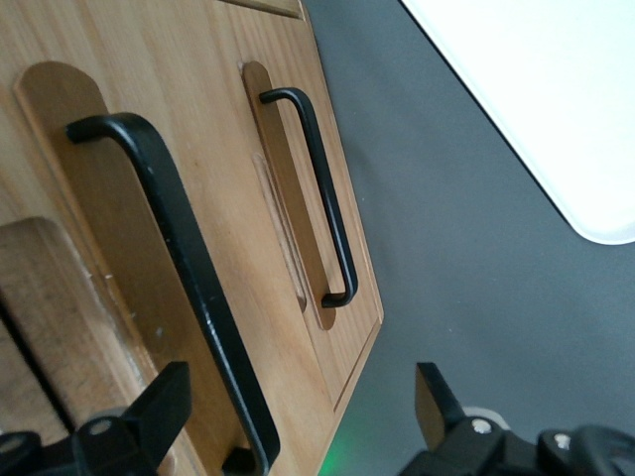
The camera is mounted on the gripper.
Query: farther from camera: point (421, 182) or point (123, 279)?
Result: point (421, 182)
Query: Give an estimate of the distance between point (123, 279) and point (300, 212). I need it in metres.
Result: about 0.163 m
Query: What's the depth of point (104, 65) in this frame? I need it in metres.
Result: about 0.155 m
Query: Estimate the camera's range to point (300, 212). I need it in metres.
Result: about 0.294 m
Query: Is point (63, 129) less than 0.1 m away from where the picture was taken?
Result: no
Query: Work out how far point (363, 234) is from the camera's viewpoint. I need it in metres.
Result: about 0.421 m
